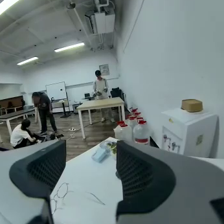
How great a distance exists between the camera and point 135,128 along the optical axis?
161.2cm

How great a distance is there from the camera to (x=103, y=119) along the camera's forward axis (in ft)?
10.989

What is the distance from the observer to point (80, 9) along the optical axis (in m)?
1.708

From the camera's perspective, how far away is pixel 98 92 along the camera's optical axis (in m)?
2.983

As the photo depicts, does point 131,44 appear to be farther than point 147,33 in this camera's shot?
Yes

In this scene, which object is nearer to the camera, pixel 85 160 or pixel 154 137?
pixel 85 160

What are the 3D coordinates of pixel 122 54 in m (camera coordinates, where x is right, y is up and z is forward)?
(0.430, 1.905, 2.940)

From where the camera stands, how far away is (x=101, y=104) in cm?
205.9

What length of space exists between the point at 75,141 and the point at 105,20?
3.213 m

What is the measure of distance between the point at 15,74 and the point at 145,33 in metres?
6.479

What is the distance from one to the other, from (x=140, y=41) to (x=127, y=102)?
2.563 meters

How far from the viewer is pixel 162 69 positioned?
112.7 cm

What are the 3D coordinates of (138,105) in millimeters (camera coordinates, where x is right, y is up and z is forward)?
(676, 159, 2488)

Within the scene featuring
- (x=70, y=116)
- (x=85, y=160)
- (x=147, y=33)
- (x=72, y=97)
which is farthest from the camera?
(x=72, y=97)

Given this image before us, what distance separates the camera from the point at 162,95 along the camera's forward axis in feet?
4.254

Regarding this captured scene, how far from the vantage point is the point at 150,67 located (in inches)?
56.18

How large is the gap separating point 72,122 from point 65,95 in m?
2.056

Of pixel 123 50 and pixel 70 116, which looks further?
pixel 70 116

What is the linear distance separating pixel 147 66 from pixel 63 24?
3178 millimetres

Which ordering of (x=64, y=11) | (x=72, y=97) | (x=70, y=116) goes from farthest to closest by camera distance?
(x=72, y=97) > (x=70, y=116) > (x=64, y=11)

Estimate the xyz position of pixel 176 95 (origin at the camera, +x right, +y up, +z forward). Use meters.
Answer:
(0.695, 0.149, 0.989)

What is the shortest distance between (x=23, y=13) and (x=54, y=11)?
96.9 centimetres

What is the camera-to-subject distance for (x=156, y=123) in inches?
63.27
